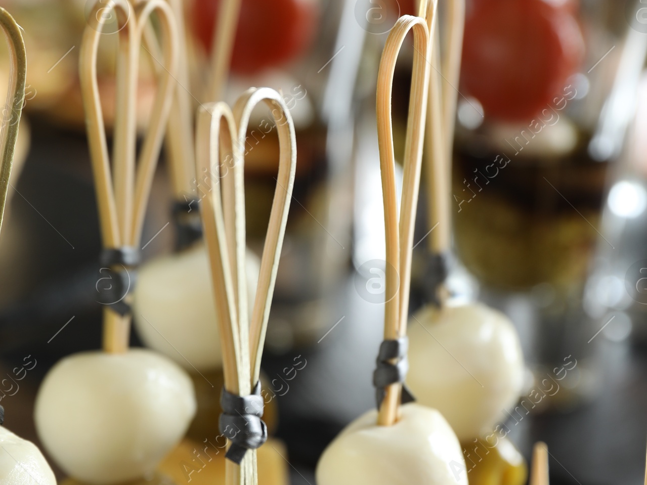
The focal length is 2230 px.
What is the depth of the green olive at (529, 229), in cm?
45.4
